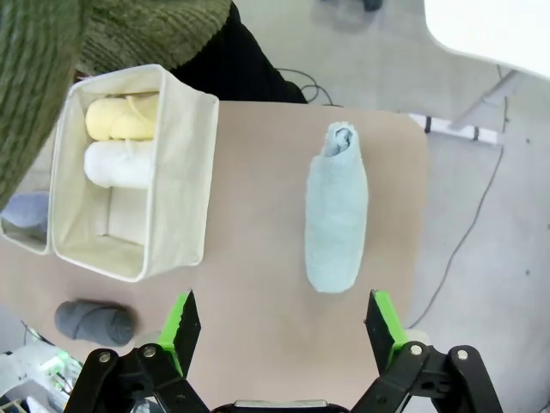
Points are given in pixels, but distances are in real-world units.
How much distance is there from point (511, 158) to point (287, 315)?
4.219 feet

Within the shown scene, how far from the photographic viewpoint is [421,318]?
1.224m

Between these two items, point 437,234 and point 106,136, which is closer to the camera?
point 106,136

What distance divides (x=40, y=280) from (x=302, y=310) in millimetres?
663

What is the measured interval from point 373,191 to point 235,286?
0.256 m

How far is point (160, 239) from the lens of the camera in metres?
0.377

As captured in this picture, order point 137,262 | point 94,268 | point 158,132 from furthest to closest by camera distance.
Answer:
point 137,262
point 94,268
point 158,132

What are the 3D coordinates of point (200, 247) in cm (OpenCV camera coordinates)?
(-11.9, 5.3, 48.1)

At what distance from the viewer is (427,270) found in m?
1.220

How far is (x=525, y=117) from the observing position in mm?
1069

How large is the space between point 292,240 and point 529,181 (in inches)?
51.40

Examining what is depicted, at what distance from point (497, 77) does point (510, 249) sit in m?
0.812

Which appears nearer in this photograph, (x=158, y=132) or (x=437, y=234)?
(x=158, y=132)

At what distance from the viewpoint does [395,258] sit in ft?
1.372

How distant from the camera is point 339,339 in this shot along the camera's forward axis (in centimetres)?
44.2

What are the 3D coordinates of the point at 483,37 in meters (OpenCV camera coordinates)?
(0.348, -0.296, 0.378)

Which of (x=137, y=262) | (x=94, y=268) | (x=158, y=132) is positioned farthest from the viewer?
(x=137, y=262)

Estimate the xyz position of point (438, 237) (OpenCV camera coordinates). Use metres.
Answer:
(0.695, 0.099, 1.205)

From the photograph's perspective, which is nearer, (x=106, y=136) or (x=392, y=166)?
(x=392, y=166)

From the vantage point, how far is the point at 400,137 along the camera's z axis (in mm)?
410

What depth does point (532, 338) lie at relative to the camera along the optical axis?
3.489 feet

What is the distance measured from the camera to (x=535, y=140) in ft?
3.474

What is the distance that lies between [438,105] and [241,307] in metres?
1.254
